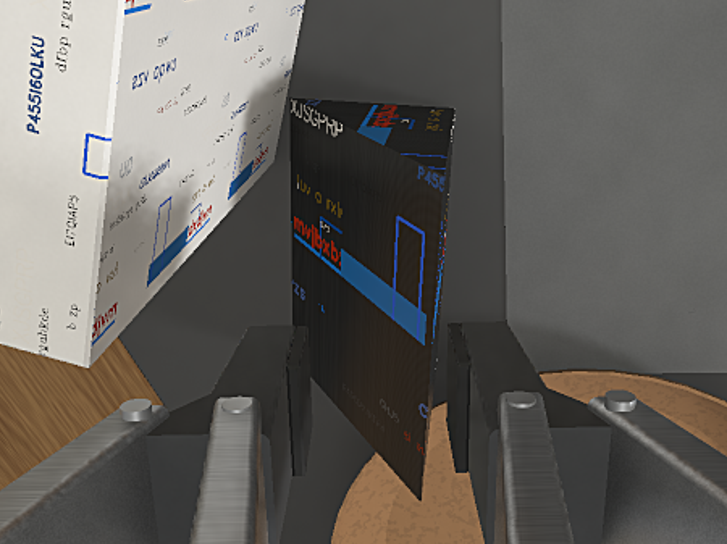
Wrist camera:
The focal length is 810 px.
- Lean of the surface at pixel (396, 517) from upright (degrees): 88 deg
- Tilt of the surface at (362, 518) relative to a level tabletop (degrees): 33 deg
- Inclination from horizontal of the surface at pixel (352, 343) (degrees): 55 deg
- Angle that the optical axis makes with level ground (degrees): 66 deg
